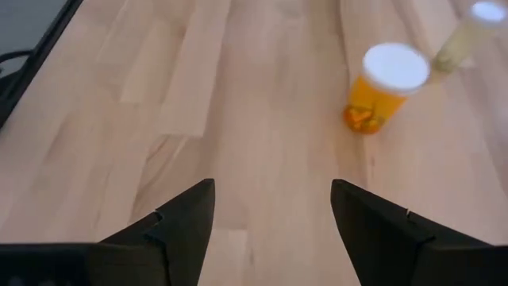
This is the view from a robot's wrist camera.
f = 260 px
Operator: how wide would u say the small orange medicine bottle at (395, 71) is
[cm]
Robot: about 4.1 centimeters
Operator: Find the depth of the small orange medicine bottle at (395, 71). [cm]
Robot: about 18.3 centimeters
